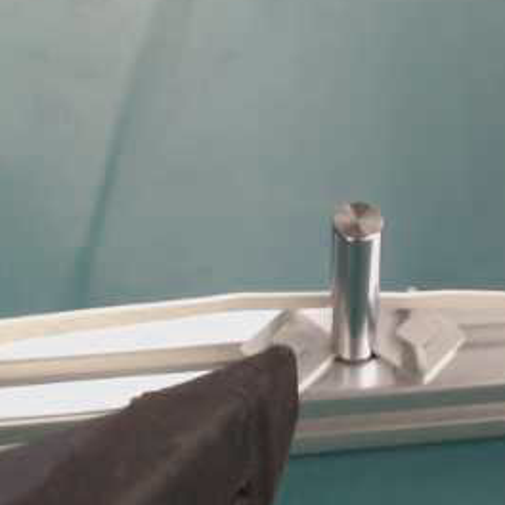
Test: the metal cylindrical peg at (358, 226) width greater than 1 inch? no
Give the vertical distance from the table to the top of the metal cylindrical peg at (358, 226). Its top is 3.2 inches up.
